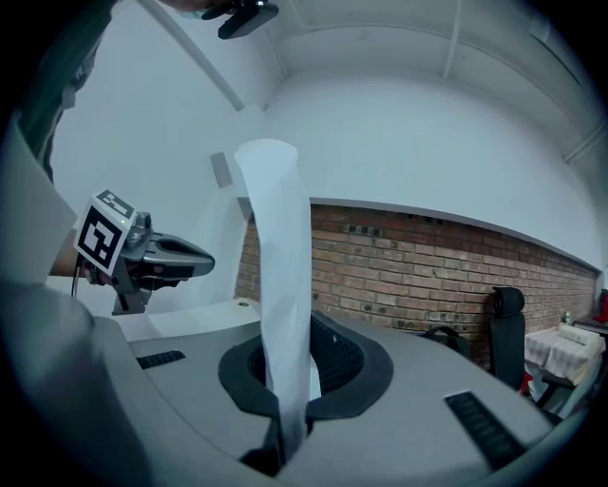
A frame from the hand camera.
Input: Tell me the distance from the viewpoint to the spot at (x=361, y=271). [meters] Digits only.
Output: 0.728
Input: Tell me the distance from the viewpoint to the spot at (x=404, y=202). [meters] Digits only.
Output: 0.589
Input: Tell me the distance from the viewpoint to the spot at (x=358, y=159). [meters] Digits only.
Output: 0.687
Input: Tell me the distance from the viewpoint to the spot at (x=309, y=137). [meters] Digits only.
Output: 0.802
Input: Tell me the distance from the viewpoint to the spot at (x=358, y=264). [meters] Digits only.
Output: 0.739
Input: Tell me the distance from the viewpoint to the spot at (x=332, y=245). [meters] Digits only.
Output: 0.796
